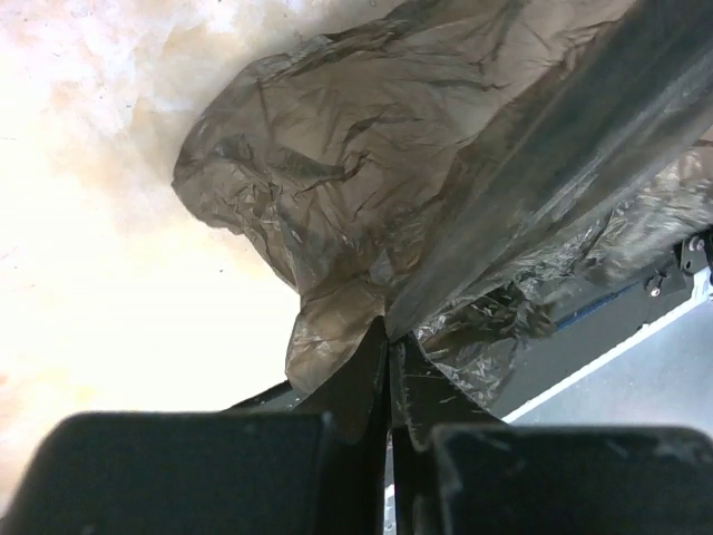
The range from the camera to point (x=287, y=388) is 0.28 meters.
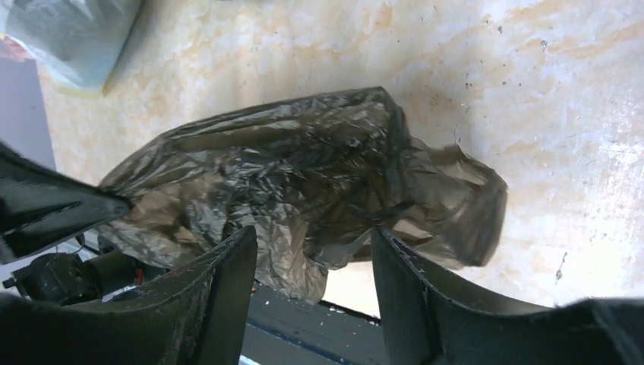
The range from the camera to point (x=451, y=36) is 0.25 meters.
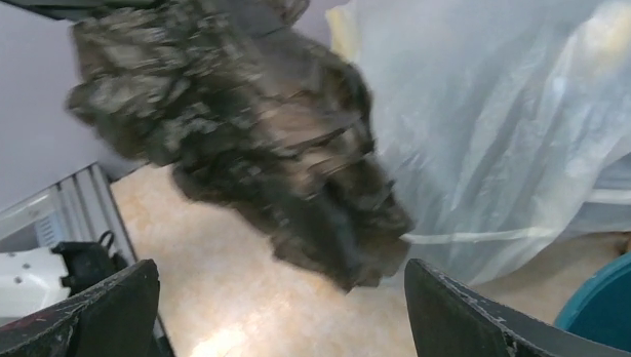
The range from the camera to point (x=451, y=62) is 0.47 meters.
